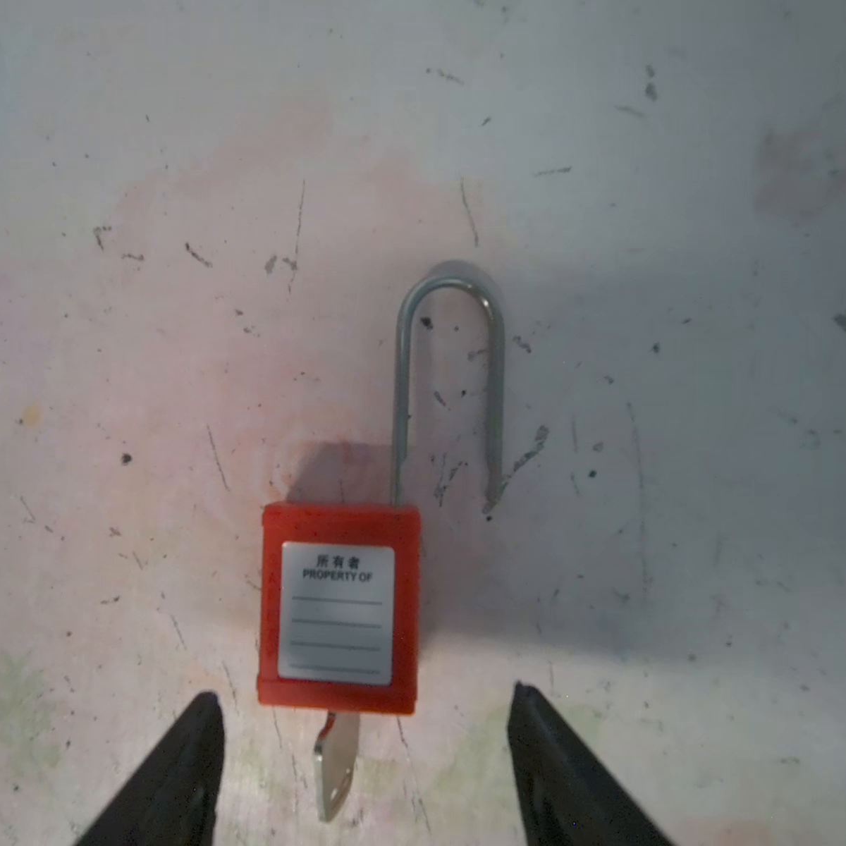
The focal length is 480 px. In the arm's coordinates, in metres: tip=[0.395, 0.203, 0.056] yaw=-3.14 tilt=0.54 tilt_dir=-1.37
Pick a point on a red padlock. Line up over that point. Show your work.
Red padlock: pixel (338, 608)
Going straight down, the gripper lands at: (364, 677)
Offset right in the image ≈ -0.006 m
Offset up in the image ≈ 0.015 m
Image right, in the arm's axes = (cos(yaw), sin(yaw)) = (cos(-3.14), sin(-3.14)) = (-1.000, -0.002)
Image up, in the arm's axes = (-sin(yaw), cos(yaw)) = (0.002, -1.000)
Move = offset right · image right + offset up · image up = -0.006 · (-1.000, -0.002) + 0.015 · (0.002, -1.000) = (0.006, -0.015) m
New position = tip + move = (0.395, 0.203) + (0.006, -0.015) = (0.401, 0.188) m
Distance to move = √(0.006² + (-0.015)²) = 0.016 m
Lined up already (within 0.02 m)? 0.016 < 0.02, so yes
